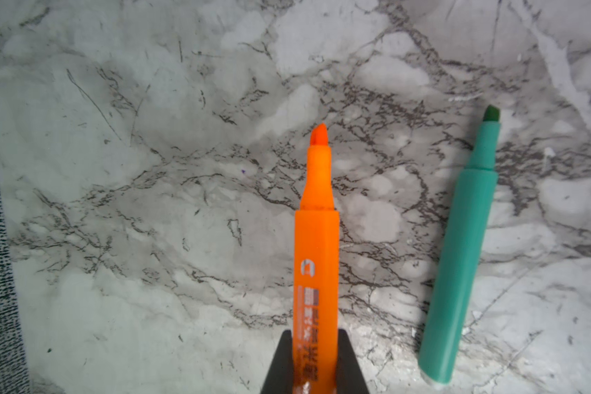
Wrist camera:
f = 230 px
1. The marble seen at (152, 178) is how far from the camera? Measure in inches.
About 5.9 inches
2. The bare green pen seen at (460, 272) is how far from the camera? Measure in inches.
About 4.1 inches
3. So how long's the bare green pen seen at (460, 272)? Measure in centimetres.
About 11.9 centimetres
